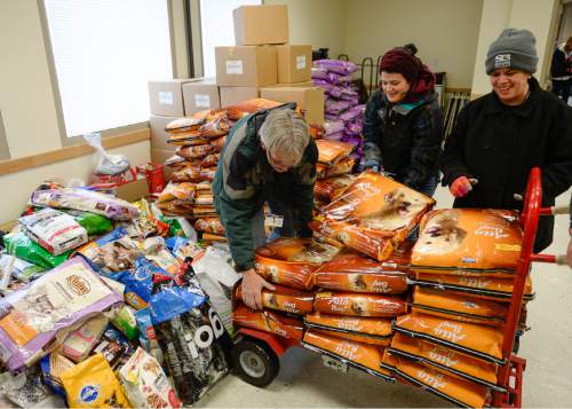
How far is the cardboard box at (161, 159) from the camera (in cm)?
336.1
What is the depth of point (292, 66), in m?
3.119
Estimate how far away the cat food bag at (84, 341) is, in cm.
164.0
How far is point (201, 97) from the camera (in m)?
3.137
